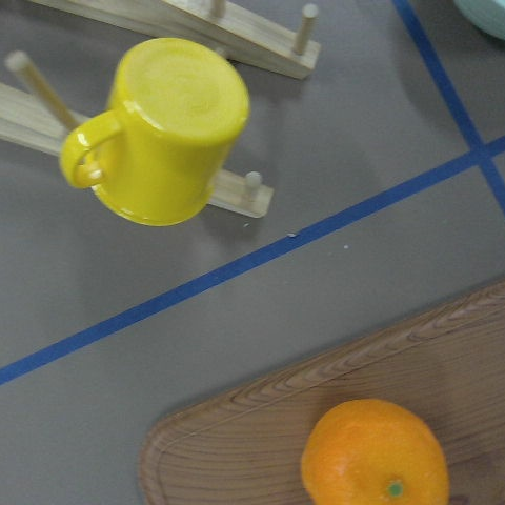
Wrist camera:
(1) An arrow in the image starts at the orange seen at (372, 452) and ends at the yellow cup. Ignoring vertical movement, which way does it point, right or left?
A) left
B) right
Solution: A)
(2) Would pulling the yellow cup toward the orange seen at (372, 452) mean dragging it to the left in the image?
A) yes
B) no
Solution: B)
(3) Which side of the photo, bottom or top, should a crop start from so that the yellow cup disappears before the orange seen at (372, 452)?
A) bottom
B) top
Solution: B)
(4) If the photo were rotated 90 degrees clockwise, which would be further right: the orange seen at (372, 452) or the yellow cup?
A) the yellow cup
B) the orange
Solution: A)
